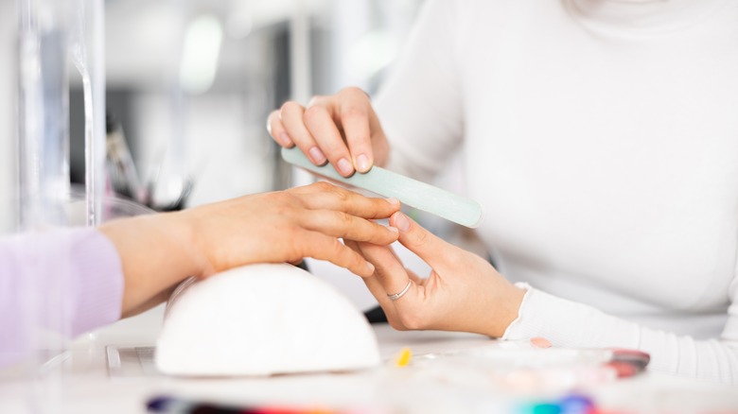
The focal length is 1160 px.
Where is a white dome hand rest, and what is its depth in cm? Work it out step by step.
Position in the image: (263, 326)
Edges: (165, 326), (371, 328)
Size in pixels = √((371 − 165)² + (328 − 326)²) = 206 px
Real size ≈ 14.0 cm
Distance = focal length × real size / size in pixels = 1160 × 14.0 / 206 = 78.8 cm
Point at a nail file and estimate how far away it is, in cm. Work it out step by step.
Position in the image: (399, 190)
Edges: (282, 154), (481, 215)
Size in pixels = √((481 − 282)² + (215 − 154)²) = 208 px
Real size ≈ 17.1 cm
Distance = focal length × real size / size in pixels = 1160 × 17.1 / 208 = 95.4 cm
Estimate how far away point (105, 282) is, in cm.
80.2
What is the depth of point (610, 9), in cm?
120.5
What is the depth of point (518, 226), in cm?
124.3
